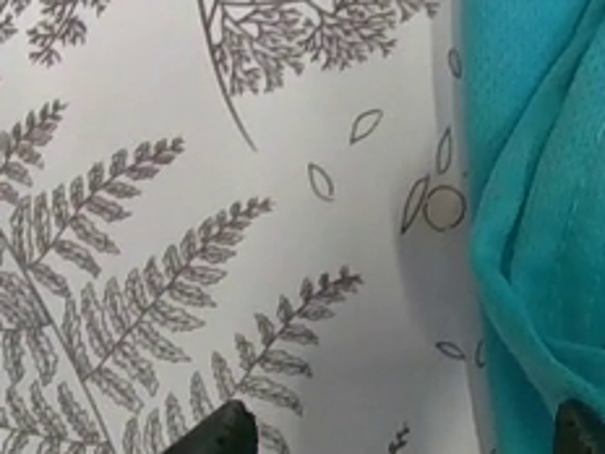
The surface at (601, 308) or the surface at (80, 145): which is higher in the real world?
The surface at (601, 308) is higher.

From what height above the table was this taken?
It's 17.6 centimetres up.

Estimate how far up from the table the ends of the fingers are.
The drop is 2.9 centimetres.

